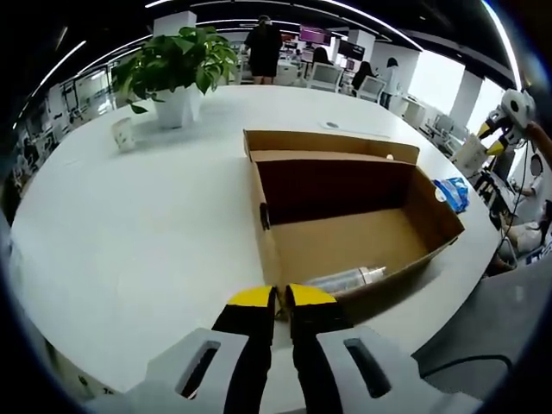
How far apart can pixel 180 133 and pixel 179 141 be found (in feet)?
0.17

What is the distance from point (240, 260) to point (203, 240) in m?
0.06

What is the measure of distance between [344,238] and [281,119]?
0.42 meters

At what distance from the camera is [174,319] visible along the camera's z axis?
15.0 centimetres

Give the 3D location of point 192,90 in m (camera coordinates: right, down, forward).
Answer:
(-0.245, -0.312, 0.381)

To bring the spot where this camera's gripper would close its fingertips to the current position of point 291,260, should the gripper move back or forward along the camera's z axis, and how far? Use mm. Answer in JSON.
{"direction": "forward", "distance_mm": 96}

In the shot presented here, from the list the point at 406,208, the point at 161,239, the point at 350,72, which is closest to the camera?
the point at 161,239

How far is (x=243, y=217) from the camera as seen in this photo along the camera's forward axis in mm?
260

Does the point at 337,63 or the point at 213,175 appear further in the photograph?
the point at 337,63

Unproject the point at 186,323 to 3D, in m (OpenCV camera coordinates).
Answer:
(-0.107, 0.131, 0.151)

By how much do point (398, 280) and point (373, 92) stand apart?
3.21m

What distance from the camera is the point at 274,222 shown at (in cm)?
25.6

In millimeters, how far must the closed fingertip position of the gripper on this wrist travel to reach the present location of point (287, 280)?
86

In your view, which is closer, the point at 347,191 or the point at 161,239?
the point at 161,239

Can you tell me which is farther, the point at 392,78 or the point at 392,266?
the point at 392,78

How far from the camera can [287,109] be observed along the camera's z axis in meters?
0.60

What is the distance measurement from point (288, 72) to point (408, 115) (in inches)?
133.92

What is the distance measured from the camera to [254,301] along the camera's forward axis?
8.9cm

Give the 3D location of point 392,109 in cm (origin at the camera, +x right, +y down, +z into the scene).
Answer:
(253.4, -221.5, 324.7)

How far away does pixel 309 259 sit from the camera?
0.737ft

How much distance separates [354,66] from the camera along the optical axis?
9.365 ft

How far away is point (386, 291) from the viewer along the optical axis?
201mm

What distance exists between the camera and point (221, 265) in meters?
0.21

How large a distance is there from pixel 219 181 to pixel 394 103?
4.54 meters

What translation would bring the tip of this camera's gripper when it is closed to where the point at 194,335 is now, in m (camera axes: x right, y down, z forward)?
(-0.034, 0.004, -0.069)

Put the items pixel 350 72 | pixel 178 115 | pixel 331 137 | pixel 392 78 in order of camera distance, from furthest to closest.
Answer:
pixel 350 72 > pixel 392 78 > pixel 178 115 > pixel 331 137

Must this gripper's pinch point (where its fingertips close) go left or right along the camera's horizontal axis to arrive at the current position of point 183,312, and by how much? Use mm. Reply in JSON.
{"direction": "left", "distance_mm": 110}
